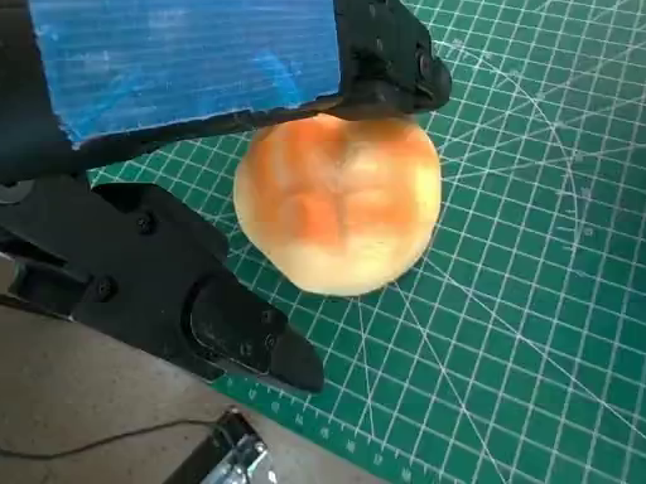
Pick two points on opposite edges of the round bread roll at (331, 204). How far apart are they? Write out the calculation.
Real span ~ 7.0 cm
Endpoints: (233, 200), (438, 210)
Span in pixels = sqrt((438 - 233)**2 + (210 - 200)**2) = 205 px
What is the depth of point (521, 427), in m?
0.152
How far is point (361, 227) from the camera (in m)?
0.154
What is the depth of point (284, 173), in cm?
15.8
